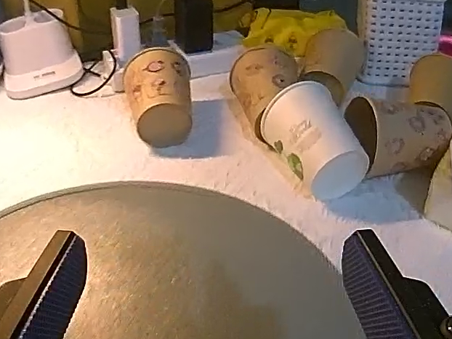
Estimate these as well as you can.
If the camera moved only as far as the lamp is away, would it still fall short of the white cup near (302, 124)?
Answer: no
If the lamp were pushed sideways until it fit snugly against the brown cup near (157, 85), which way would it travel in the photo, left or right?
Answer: right
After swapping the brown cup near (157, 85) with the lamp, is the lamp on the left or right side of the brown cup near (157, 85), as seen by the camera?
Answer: right
